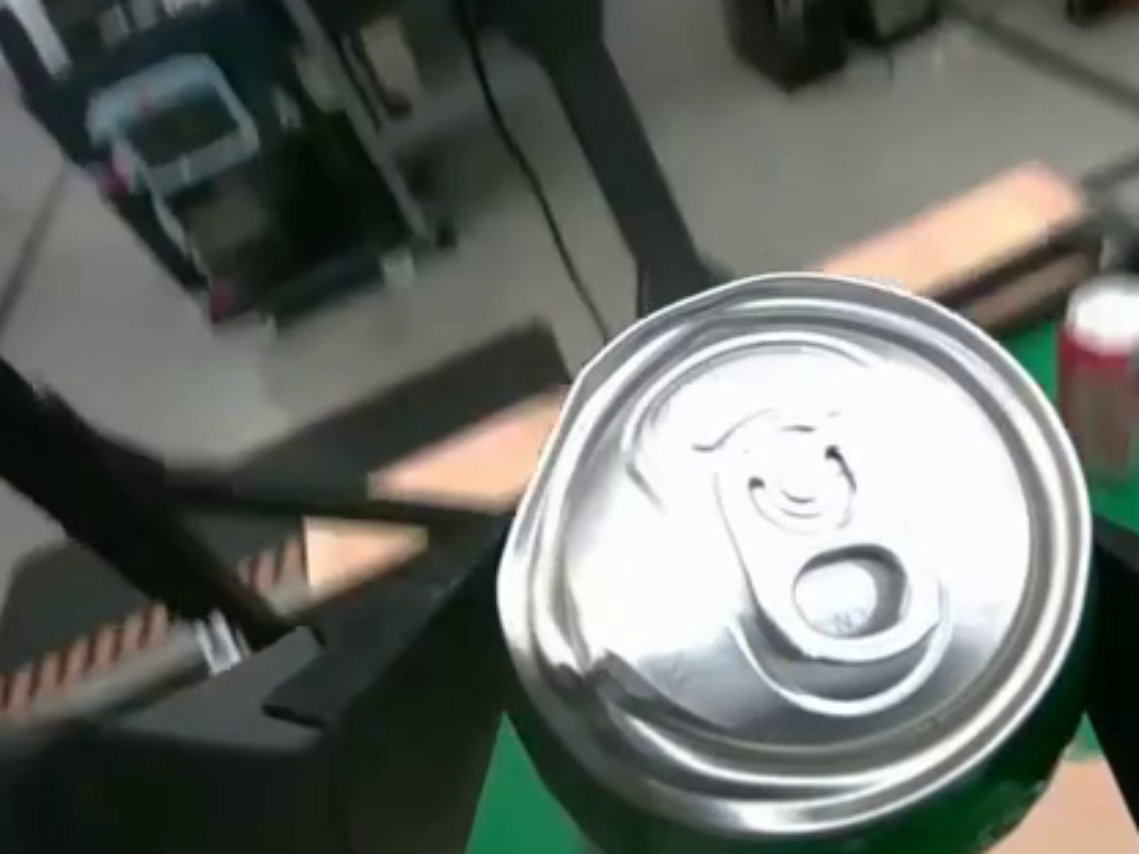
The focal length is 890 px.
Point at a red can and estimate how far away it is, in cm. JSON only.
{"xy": [1115, 339], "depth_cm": 50.6}
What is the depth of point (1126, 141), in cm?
220.2
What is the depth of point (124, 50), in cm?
206.7
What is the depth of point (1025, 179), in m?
0.826
